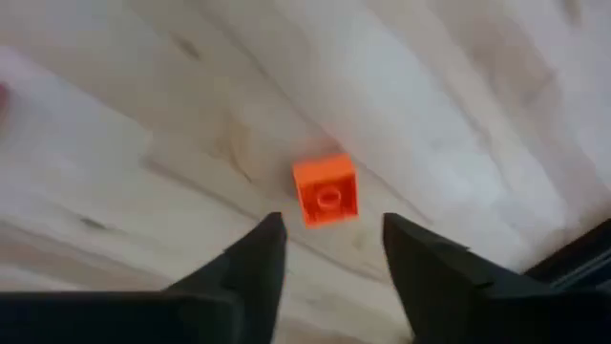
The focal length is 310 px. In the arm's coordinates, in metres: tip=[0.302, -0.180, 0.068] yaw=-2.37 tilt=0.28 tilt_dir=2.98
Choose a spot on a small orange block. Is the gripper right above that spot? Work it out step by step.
Small orange block: pixel (326, 190)
Spot straight below the gripper: (307, 132)
Gap right in the image ≈ 0.007 m
Gap up in the image ≈ -0.027 m
Image right, in the arm's axes = (cos(yaw), sin(yaw)) = (cos(-2.37), sin(-2.37)) = (-0.717, -0.697)
Image up, in the arm's axes = (-sin(yaw), cos(yaw)) = (0.697, -0.717)
Move = gap right × image right + gap up × image up = 0.007 × (-0.717, -0.697) + (-0.027) × (0.697, -0.717) = (-0.024, 0.014) m
New position = tip + move = (0.302, -0.180) + (-0.024, 0.014) = (0.278, -0.166) m
Distance to move = √((-0.024)² + 0.014²) = 0.028 m
Lined up (within 0.02 m)? 0.028 ≥ 0.02, so no
